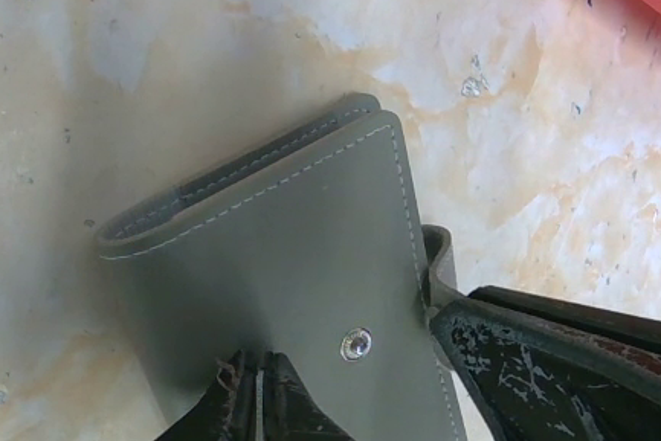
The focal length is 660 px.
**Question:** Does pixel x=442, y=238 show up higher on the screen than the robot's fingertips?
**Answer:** Yes.

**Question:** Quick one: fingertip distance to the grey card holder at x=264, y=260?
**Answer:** 2.6 centimeters.

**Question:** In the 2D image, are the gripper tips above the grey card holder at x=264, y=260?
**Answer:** No.

